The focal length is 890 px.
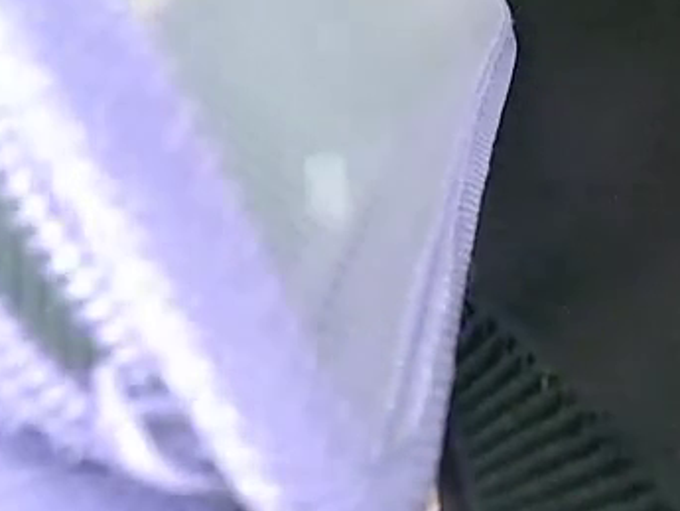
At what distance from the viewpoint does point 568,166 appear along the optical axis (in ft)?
0.834

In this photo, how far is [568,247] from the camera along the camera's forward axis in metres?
0.262

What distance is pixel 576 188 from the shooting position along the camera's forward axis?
0.841 ft

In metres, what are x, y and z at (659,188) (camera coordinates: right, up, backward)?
(0.094, 0.019, -0.255)

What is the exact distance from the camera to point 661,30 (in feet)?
0.789

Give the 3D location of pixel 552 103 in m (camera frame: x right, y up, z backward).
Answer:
(0.061, 0.043, -0.249)

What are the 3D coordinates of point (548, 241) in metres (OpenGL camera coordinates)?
(0.062, 0.004, -0.262)

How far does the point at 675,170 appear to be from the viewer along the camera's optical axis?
0.831ft

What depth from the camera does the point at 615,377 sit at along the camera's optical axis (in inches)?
10.82

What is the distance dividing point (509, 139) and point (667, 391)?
0.095 metres

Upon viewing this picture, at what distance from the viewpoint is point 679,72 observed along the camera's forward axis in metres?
0.244

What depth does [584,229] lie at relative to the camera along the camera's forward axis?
260 millimetres

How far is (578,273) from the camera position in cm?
26.5
